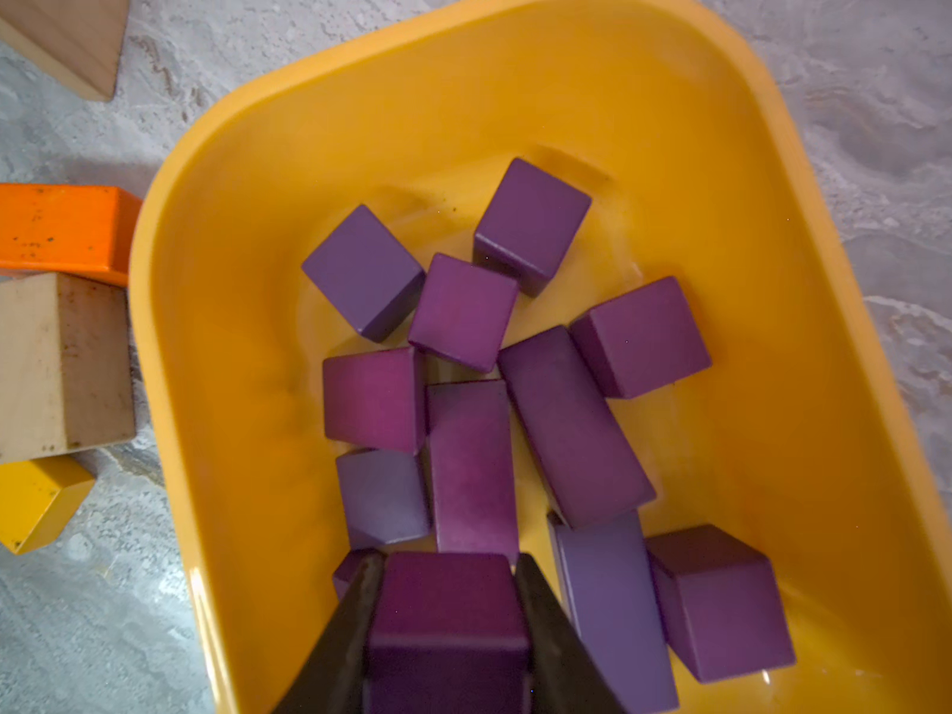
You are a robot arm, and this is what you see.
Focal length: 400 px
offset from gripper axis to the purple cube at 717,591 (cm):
8 to the right and 2 down
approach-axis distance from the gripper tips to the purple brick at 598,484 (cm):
4
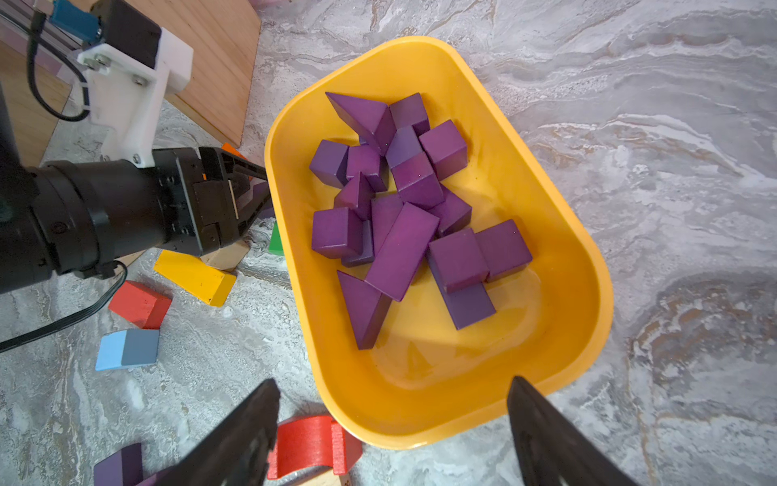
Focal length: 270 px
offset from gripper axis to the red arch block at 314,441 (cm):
5 to the left and 12 down
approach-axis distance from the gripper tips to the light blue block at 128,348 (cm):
11
